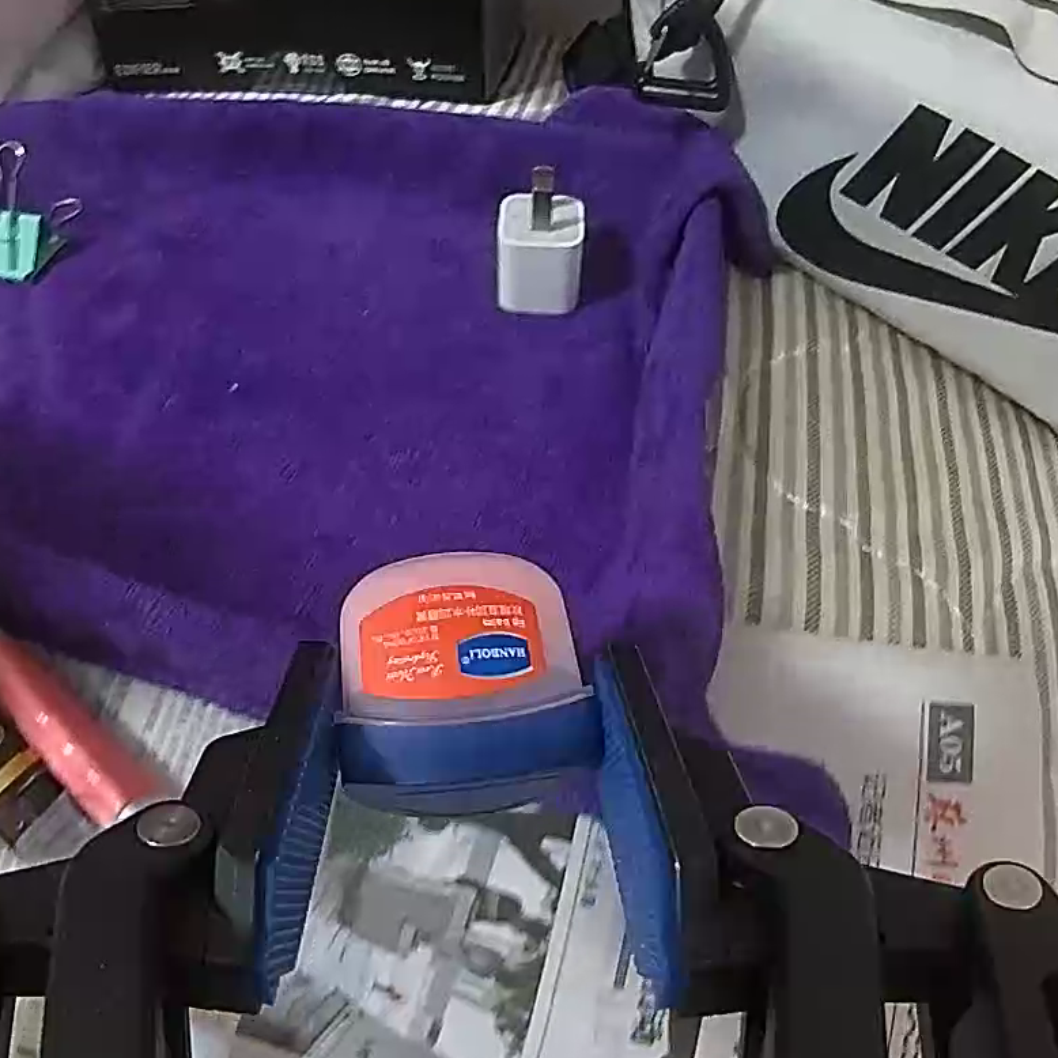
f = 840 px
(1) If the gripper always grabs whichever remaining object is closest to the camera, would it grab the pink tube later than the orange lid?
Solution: yes
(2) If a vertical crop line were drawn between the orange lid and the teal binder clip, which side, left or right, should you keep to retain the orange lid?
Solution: right
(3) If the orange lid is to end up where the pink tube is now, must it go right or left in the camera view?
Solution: left
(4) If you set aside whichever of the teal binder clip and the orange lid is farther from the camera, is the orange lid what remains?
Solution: yes
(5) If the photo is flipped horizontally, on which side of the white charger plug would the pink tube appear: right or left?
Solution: right
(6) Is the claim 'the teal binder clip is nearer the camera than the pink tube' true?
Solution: no
